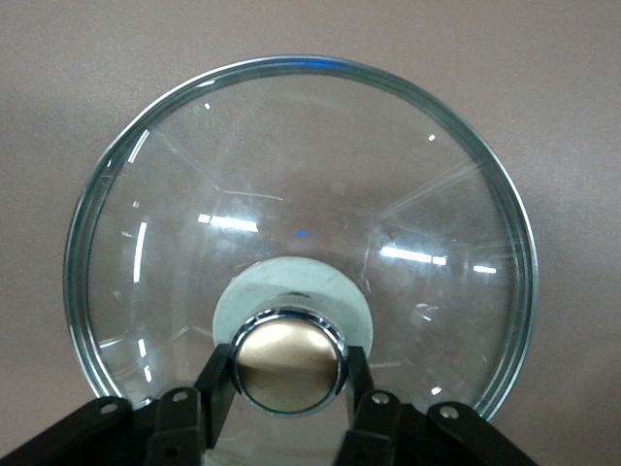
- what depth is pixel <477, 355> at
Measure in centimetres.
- ~19.4 centimetres
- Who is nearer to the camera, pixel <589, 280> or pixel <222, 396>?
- pixel <222, 396>
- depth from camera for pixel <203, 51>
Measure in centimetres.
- ~18.0 centimetres
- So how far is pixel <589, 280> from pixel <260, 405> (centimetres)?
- ~18.2 centimetres
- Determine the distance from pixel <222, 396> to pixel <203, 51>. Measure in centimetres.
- ~15.5 centimetres
